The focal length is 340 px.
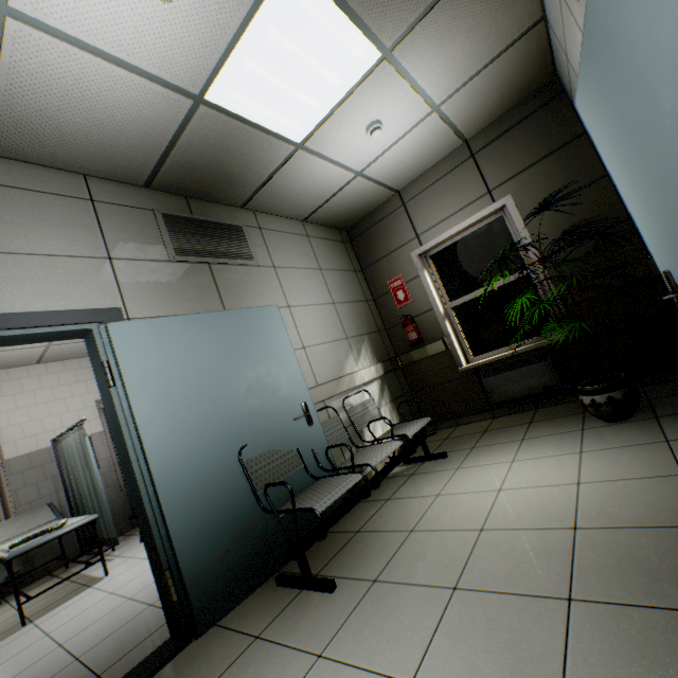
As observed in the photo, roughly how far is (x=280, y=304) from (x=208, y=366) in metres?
1.25

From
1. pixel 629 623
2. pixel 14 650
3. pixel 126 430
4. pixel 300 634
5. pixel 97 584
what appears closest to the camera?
pixel 629 623

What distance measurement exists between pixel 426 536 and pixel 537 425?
198 cm

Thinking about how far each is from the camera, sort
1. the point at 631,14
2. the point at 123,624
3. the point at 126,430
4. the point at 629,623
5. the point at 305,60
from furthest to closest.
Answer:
the point at 123,624 → the point at 305,60 → the point at 126,430 → the point at 629,623 → the point at 631,14

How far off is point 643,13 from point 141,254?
3.00 meters

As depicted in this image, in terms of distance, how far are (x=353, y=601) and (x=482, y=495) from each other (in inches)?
46.8

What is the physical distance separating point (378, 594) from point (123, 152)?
11.1 feet

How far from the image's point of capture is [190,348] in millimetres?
2570

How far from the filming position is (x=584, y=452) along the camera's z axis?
8.29 feet

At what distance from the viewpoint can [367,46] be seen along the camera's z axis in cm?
242

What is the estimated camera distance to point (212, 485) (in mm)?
2344

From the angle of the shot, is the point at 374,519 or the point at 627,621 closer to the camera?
the point at 627,621

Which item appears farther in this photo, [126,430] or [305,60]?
[305,60]

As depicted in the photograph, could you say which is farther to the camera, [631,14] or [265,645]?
[265,645]

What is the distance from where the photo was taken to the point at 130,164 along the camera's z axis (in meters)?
2.64

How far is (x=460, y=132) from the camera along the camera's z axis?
154 inches

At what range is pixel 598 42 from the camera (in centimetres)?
121

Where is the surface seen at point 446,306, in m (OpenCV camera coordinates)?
(1.47, -0.44, 4.65)

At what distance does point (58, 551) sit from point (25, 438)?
6.12ft

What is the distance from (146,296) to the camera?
2.62 metres

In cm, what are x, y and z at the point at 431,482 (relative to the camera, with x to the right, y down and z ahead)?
(84, 130, 306)

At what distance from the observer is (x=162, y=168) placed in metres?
2.80

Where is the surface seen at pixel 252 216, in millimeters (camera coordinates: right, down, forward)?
(-978, -1387, 3842)
